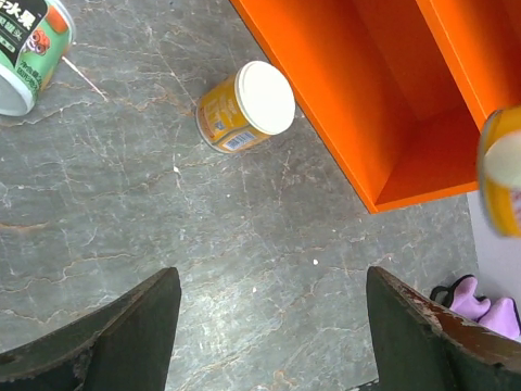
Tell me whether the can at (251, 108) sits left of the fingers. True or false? True.
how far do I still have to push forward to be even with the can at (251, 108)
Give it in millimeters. 227mm.
